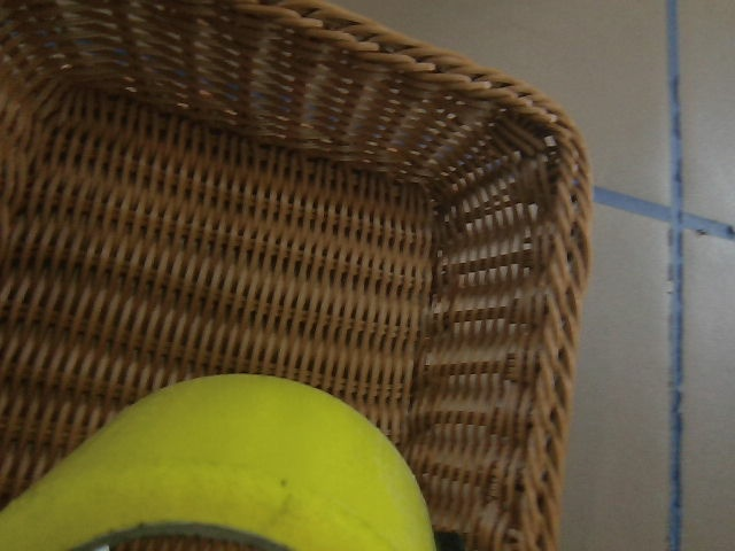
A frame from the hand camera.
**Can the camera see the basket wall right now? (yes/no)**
Yes

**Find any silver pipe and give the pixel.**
I don't see any silver pipe in this image.

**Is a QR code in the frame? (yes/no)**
No

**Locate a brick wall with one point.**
I can't answer that: there isn't a brick wall in the photo.

